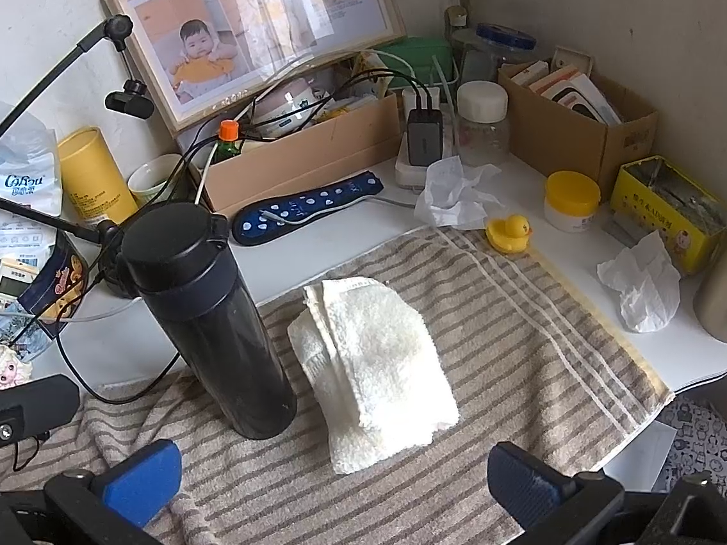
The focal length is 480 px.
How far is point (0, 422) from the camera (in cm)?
11.8
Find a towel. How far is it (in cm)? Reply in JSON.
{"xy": [526, 346], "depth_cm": 41.5}
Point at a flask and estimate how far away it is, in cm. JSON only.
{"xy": [211, 314], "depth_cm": 27.8}
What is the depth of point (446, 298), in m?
0.46
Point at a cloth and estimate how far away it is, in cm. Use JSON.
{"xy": [375, 365], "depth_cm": 37.5}
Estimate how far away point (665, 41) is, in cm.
37.4
